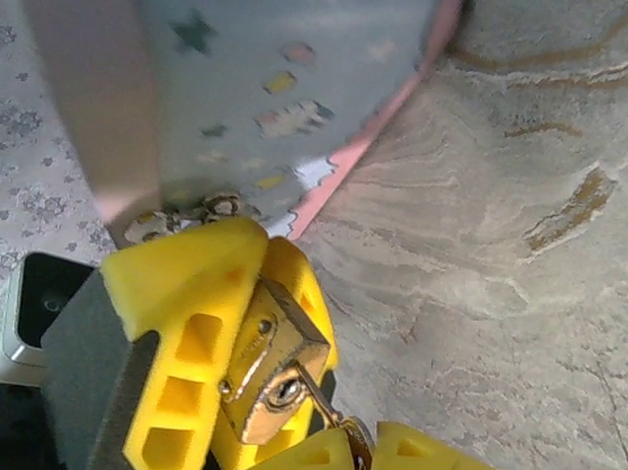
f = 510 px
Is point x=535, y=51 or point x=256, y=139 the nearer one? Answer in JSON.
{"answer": "point x=535, y=51"}

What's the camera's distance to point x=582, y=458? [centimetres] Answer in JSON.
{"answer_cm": 9.9}

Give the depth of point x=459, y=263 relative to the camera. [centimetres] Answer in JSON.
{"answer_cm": 12.4}

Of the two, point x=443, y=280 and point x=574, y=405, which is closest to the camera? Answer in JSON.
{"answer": "point x=574, y=405"}

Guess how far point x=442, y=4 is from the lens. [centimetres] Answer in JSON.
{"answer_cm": 9.8}

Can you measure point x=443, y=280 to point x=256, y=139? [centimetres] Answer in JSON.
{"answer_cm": 6.0}

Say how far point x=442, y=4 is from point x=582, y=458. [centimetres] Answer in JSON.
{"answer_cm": 9.6}

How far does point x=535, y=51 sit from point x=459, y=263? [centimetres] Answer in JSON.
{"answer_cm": 5.4}

